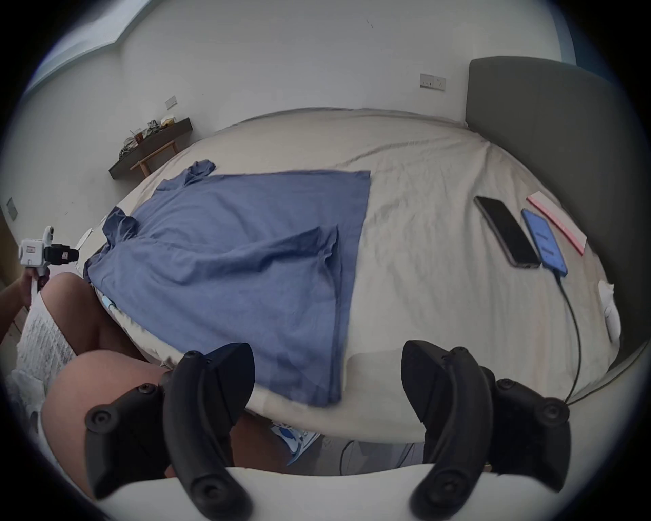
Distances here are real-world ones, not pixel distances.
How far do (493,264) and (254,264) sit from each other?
0.299 meters

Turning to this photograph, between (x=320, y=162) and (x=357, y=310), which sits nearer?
(x=357, y=310)

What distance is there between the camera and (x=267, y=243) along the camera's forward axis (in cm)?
22.1

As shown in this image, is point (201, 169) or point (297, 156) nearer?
point (297, 156)

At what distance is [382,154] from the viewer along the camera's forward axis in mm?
411

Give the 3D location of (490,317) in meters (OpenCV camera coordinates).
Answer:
(0.174, 0.060, 0.148)

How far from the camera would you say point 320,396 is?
12.6 cm

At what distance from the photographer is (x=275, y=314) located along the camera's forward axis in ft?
0.578

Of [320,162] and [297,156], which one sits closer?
[320,162]

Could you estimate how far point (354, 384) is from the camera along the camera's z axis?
0.441ft

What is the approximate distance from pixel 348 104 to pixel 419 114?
1.569 feet

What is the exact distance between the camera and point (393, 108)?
3.194 feet

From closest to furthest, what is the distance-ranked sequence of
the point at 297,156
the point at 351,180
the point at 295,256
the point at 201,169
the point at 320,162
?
the point at 295,256 → the point at 351,180 → the point at 320,162 → the point at 297,156 → the point at 201,169

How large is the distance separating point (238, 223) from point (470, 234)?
1.130ft

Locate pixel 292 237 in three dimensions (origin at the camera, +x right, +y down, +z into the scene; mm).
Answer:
(-38, -28, 221)

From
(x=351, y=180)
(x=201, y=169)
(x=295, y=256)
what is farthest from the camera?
(x=201, y=169)

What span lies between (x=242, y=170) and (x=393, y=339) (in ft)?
1.636

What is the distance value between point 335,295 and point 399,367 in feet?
0.291

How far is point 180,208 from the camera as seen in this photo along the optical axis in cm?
34.6

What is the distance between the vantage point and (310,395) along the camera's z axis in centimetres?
12.8

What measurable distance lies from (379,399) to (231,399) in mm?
112

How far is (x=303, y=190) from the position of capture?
1.033 ft

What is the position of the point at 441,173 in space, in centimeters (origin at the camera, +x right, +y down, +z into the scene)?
(25.0, -18.7, 33.8)
